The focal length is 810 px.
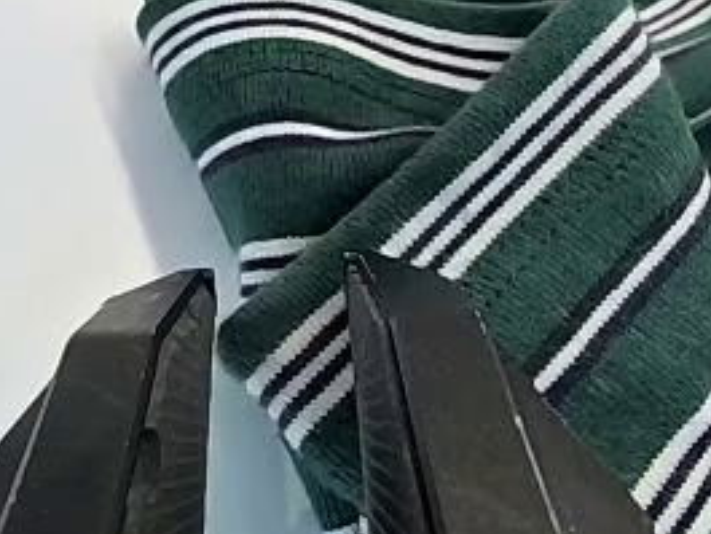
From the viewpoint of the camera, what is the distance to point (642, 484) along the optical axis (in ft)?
0.379

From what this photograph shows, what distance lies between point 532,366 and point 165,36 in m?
0.075

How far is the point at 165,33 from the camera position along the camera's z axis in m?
0.128

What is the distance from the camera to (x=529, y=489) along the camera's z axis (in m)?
0.064

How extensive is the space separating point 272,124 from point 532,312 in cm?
4.6

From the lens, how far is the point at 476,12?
14.6cm

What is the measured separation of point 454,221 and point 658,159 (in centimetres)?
3.6

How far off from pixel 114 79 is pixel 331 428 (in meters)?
0.086

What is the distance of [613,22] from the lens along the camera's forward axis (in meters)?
0.136

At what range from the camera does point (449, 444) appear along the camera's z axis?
0.066m

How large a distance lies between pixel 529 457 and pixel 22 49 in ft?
0.413

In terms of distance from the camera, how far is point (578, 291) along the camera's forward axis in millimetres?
119

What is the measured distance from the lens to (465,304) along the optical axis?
0.082 metres

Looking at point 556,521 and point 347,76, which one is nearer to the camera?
point 556,521

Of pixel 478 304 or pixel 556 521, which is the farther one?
pixel 478 304

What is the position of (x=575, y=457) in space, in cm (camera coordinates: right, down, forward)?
(1.7, 1.5, 6.7)

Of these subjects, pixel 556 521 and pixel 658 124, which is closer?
pixel 556 521

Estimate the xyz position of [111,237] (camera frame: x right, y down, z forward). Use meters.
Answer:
(-0.042, -0.005, 0.136)

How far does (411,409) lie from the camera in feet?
0.226

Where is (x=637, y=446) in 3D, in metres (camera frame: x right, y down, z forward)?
(0.037, 0.024, 0.117)

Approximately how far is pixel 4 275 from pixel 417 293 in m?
0.076
